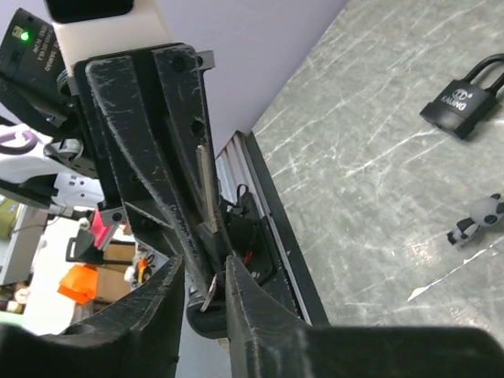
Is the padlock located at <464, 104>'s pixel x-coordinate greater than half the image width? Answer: yes
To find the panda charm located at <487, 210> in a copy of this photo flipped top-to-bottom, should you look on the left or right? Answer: right
